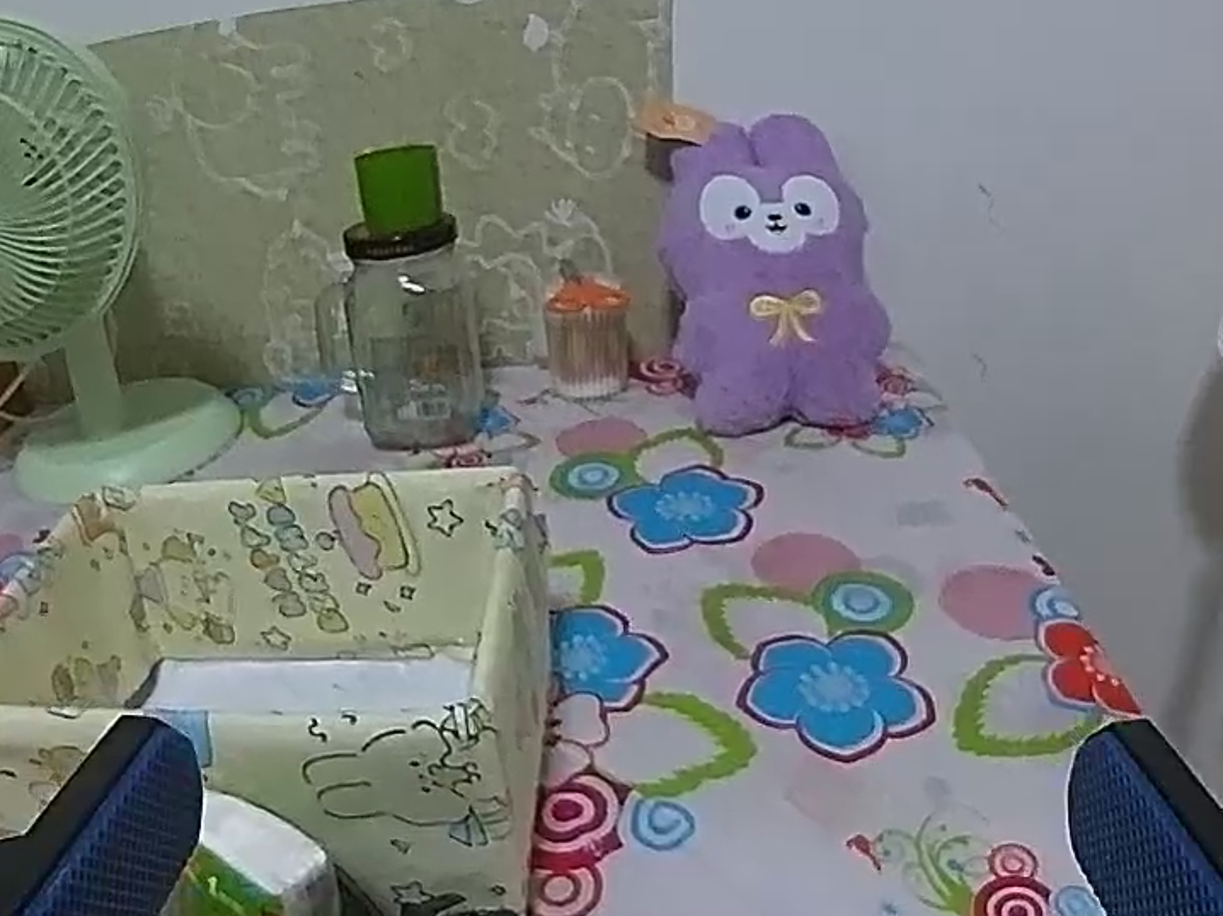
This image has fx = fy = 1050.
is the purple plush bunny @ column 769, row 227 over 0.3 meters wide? No.
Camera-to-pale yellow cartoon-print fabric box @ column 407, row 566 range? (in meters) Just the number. 0.426
